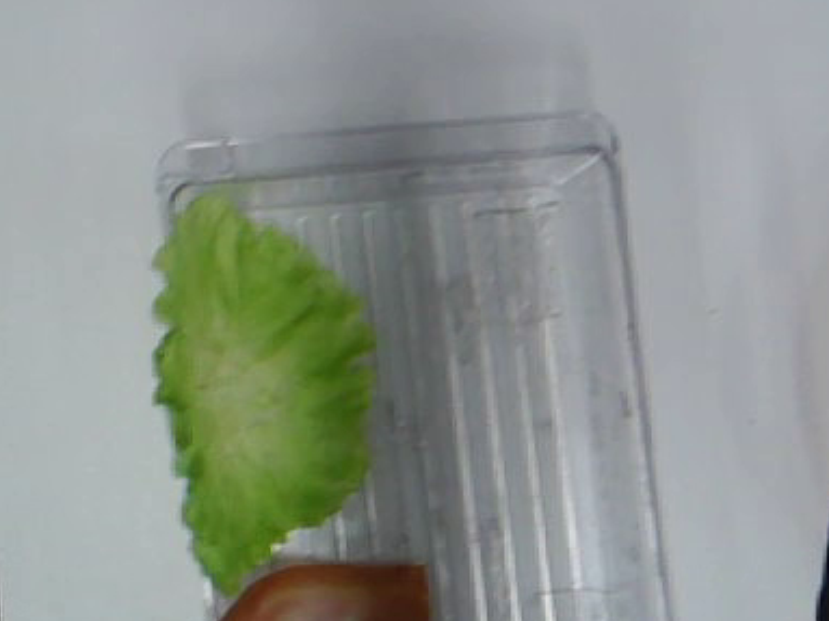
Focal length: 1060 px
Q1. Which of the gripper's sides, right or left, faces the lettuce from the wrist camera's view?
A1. left

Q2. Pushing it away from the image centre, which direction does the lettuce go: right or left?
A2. left

